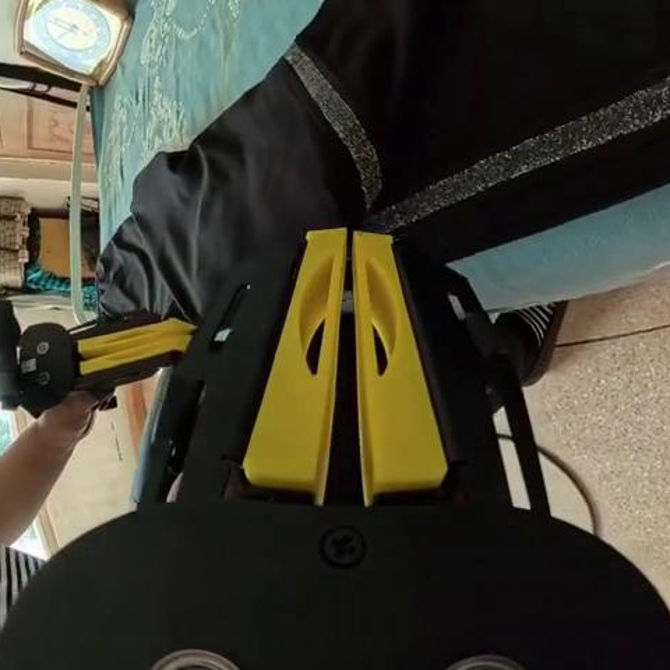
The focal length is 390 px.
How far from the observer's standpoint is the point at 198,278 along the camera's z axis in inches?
19.47

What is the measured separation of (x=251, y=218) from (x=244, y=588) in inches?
14.35

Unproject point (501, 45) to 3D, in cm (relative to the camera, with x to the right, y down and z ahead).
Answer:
(9.4, -15.4, 16.3)

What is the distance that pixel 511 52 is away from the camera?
16.1 centimetres

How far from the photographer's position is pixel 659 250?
15.4 centimetres

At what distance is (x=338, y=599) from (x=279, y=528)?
1.3cm

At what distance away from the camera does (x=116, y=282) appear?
0.760 metres

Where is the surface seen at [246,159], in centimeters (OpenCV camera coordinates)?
(-9.3, -17.8, 37.0)

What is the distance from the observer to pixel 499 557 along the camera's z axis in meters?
0.051

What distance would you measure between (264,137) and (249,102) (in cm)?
6.4

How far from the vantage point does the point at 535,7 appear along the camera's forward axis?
142 millimetres

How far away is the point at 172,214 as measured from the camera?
20.94 inches

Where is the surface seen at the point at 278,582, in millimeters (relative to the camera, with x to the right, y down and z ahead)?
(-8, 34, 49)

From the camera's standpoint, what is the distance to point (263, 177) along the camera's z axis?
0.344 m

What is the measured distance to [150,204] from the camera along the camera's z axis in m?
0.585
